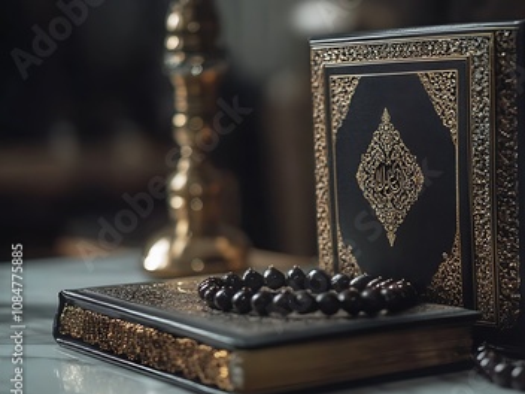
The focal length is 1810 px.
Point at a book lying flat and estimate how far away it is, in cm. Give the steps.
Position in the image: (254, 342)
Edges: (54, 327), (469, 354)
Size in the image = sqrt((469 - 54)^2 + (354 - 327)^2) = 416 px
Physical size ≈ 22.7 cm
Distance from the camera = focal length * physical size / size in the image = 1810 * 22.7 / 416 = 98.8 cm
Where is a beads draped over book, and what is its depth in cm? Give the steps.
Position in the image: (305, 293)
Edges: (197, 290), (416, 294)
Size in the image = sqrt((416 - 197)^2 + (294 - 290)^2) = 219 px
Physical size ≈ 12.3 cm
Distance from the camera = focal length * physical size / size in the image = 1810 * 12.3 / 219 = 101.7 cm
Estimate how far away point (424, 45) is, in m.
1.06
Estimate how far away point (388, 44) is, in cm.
108.4
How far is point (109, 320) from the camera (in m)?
1.07
